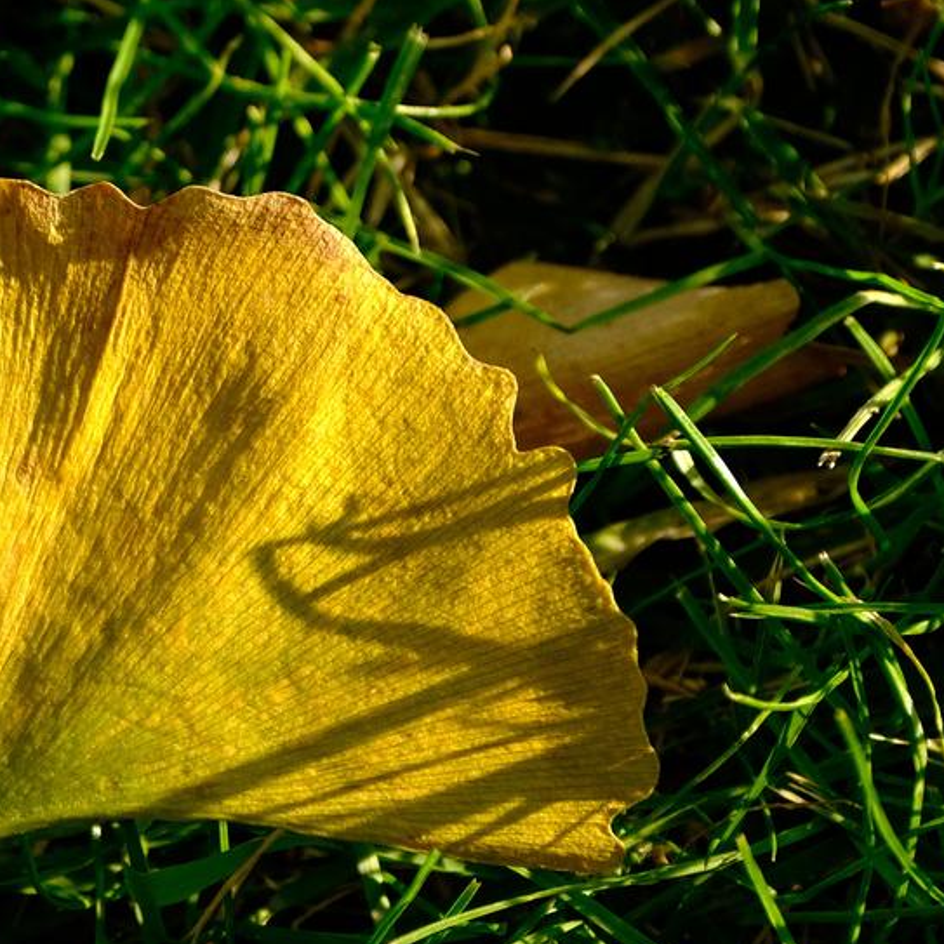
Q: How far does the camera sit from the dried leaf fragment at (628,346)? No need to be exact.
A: Somewhere near 18 centimeters.
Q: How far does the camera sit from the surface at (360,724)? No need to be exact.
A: Somewhere near 15 centimeters.
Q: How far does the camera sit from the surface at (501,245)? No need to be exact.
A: Somewhere near 19 centimeters.
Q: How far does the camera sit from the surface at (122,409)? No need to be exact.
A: Somewhere near 15 centimeters.
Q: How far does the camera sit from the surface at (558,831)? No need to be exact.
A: Somewhere near 15 centimeters.
